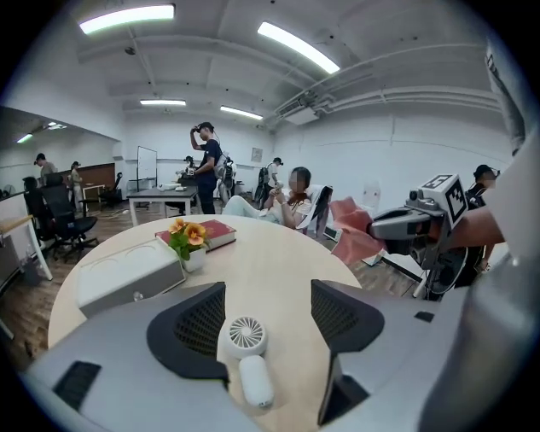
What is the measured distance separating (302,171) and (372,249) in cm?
115.5

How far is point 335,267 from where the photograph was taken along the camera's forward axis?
0.434m

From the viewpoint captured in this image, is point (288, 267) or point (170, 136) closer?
point (288, 267)

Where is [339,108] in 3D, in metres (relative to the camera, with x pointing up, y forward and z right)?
(2.310, 2.129, 1.480)

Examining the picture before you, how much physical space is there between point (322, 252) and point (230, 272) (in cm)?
39.6

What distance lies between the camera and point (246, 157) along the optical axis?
4851 millimetres

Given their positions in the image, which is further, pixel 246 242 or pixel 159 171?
pixel 159 171

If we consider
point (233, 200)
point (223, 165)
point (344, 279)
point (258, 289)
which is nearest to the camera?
point (258, 289)

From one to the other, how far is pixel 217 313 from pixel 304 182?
1276 mm

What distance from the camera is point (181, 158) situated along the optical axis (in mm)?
3758

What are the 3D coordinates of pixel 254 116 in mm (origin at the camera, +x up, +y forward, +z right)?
(2915, 3244, -443)

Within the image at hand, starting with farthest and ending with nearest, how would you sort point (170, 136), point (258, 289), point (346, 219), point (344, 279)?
1. point (170, 136)
2. point (344, 279)
3. point (258, 289)
4. point (346, 219)

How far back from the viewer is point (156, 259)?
237mm

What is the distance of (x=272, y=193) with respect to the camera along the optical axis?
1262mm

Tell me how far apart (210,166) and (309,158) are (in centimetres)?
292.4

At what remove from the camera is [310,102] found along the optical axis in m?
2.509

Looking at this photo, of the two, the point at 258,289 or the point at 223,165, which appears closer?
the point at 258,289

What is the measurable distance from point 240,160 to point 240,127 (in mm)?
1284

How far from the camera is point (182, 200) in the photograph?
53.19 inches

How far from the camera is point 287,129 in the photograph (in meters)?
4.323

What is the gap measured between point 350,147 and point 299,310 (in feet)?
10.698

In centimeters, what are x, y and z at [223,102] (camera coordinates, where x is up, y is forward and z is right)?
(346.5, 306.4, -138.1)

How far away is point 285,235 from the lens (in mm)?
677
